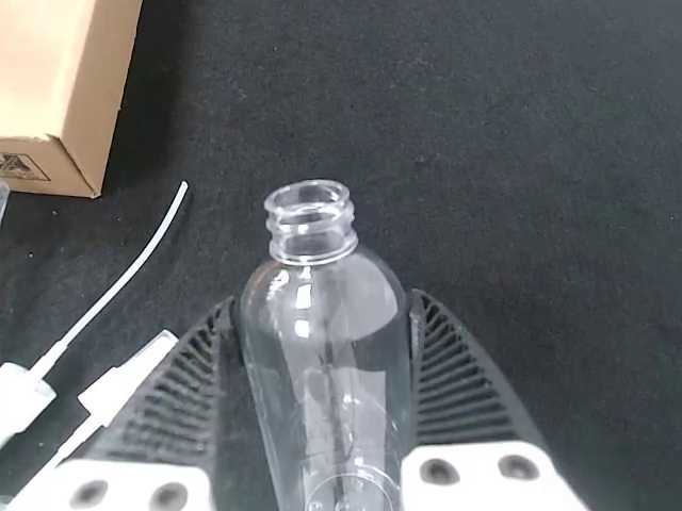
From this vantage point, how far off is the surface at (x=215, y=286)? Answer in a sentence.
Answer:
The surface at (x=215, y=286) is at a depth of 0.223 m.
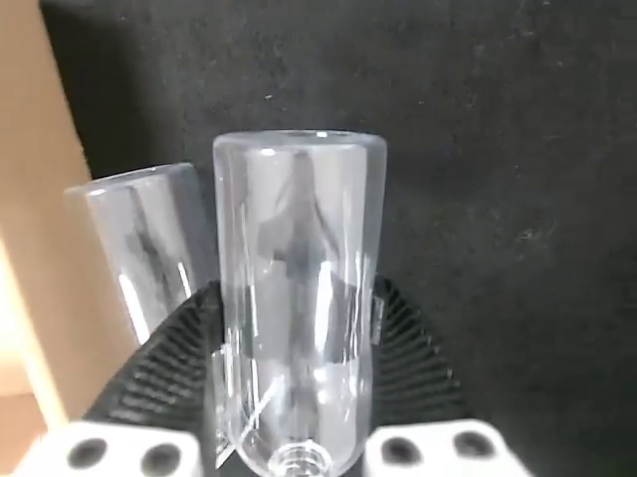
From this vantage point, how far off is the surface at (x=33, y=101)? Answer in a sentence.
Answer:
The surface at (x=33, y=101) is at a depth of 0.144 m.
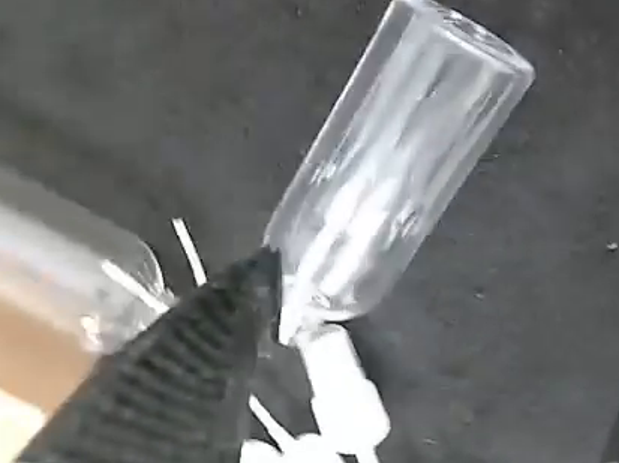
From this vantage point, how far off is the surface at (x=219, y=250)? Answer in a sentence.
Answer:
The surface at (x=219, y=250) is at a depth of 0.241 m.
